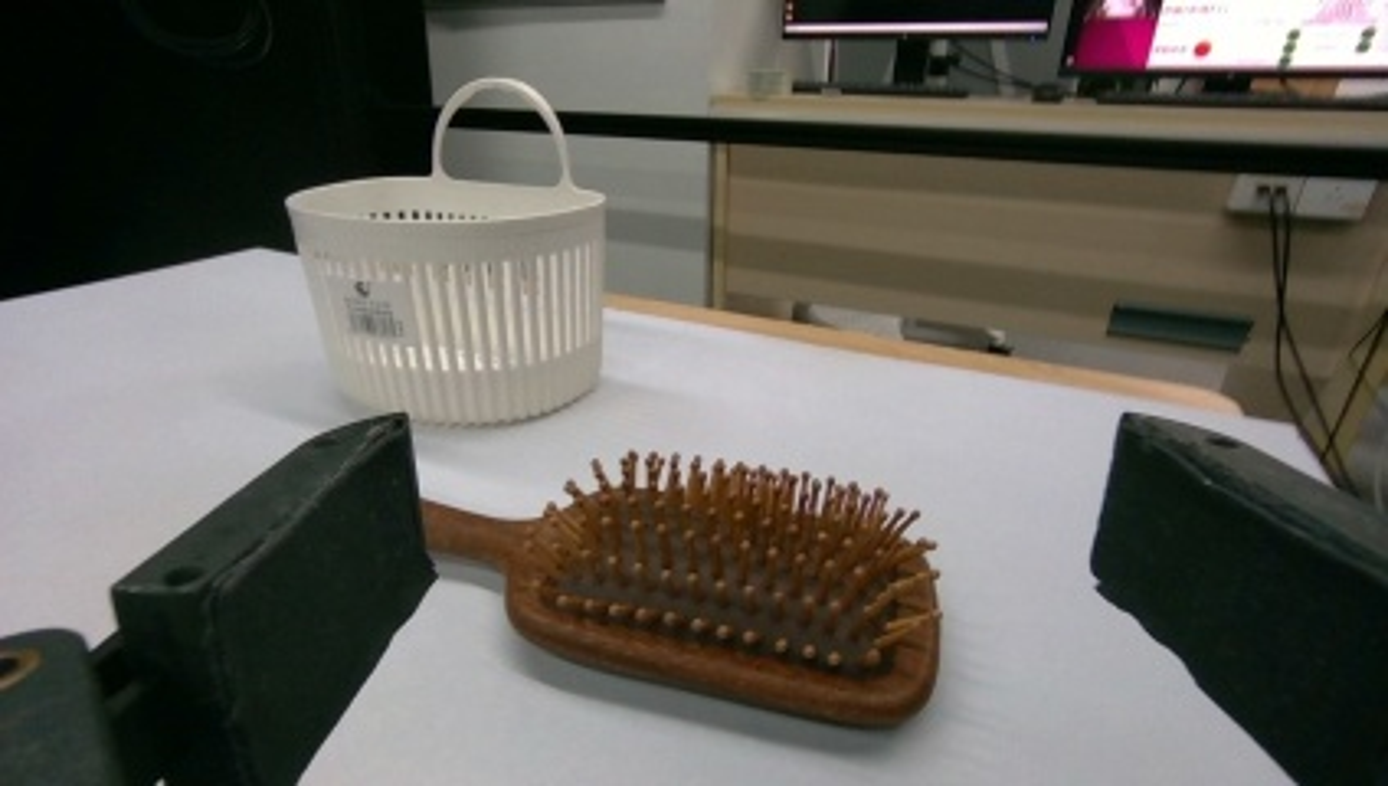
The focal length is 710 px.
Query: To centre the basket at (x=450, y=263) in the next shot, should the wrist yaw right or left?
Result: Left.
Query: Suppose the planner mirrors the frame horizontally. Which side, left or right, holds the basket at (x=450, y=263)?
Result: Right.
